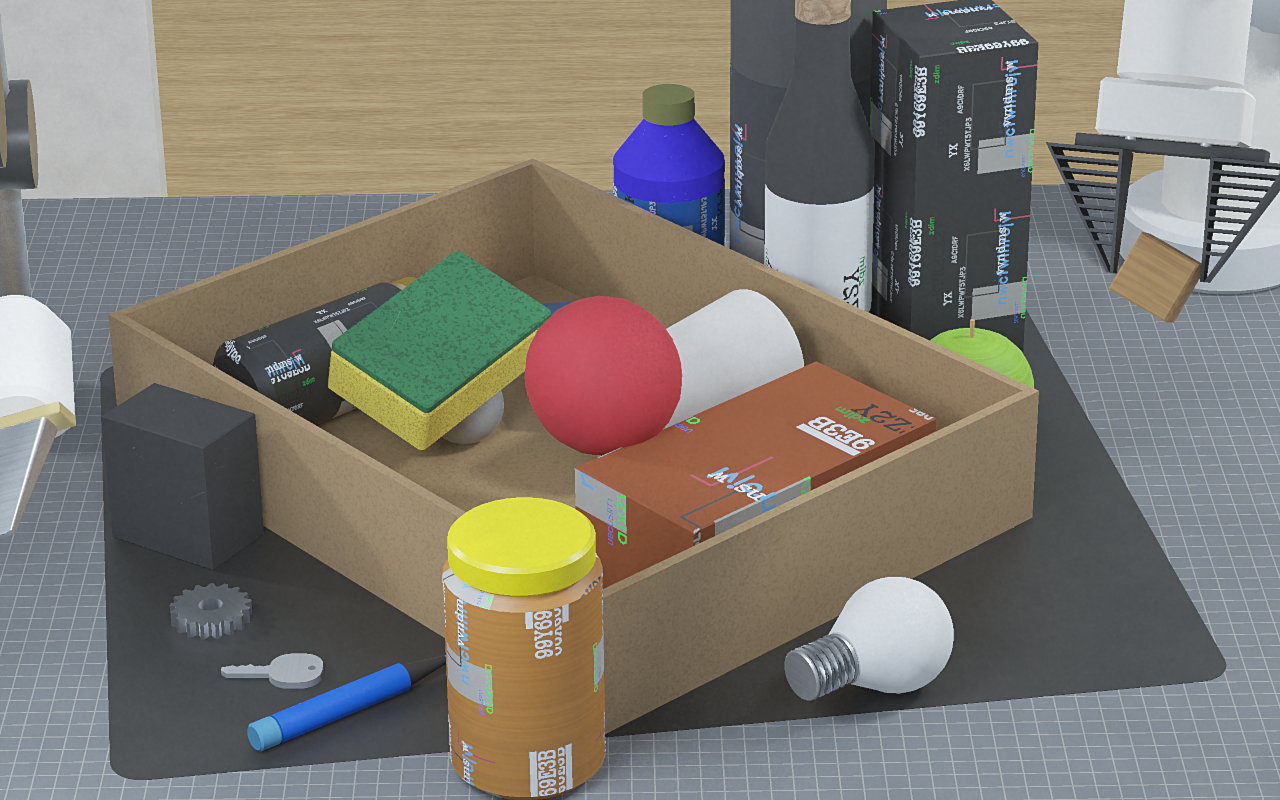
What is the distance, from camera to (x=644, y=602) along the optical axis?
5.180ft

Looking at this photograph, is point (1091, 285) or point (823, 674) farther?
point (1091, 285)

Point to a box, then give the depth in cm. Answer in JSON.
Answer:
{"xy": [952, 167], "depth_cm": 184.5}

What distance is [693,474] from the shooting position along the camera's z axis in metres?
1.674

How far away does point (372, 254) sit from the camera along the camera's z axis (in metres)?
1.927

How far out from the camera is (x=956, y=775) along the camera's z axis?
1561mm

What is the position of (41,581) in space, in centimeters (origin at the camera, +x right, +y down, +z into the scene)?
(-30.5, 9.2, 172.1)

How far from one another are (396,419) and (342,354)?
1.74 inches

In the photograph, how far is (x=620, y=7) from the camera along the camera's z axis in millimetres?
4530

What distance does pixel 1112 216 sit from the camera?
2.094 m

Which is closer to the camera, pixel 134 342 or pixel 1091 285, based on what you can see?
pixel 134 342

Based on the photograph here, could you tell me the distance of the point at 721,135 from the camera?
4151 mm

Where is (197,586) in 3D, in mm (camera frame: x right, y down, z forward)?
(-222, 94, 1699)

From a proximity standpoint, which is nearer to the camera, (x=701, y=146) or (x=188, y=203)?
(x=701, y=146)

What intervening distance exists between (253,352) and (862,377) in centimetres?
32.8

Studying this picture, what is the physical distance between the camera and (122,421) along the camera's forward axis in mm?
1719

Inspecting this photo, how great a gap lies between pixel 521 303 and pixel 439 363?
0.067 metres

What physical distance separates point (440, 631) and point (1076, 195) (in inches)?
15.15
